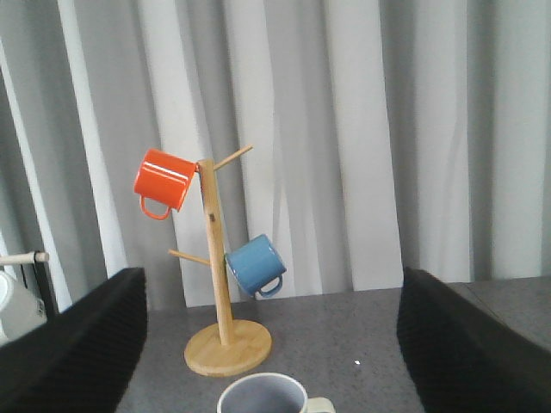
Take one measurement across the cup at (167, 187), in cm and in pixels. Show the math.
True size ≈ 7.1 cm
Endpoints: (136, 175), (185, 195)
Size in pixels = √((185 − 136)² + (195 − 175)²) = 53 px
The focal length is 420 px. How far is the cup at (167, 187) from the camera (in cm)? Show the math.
Depth = focal length × true size ÷ size in pixels = 420 × 7.1 ÷ 53 = 56.3 cm
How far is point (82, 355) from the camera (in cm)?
8.0
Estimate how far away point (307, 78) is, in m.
0.714
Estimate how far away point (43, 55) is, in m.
0.725
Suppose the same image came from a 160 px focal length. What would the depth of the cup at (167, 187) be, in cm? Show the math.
Depth = focal length × true size ÷ size in pixels = 160 × 7.1 ÷ 53 = 21.4 cm
